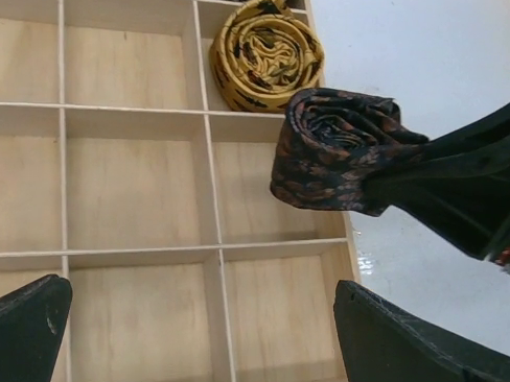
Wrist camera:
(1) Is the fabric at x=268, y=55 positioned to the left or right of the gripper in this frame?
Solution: right
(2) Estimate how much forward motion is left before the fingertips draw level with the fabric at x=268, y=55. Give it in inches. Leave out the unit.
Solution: 11.4
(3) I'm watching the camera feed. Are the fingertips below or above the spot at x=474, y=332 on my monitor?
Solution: above
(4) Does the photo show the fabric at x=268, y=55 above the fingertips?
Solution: yes
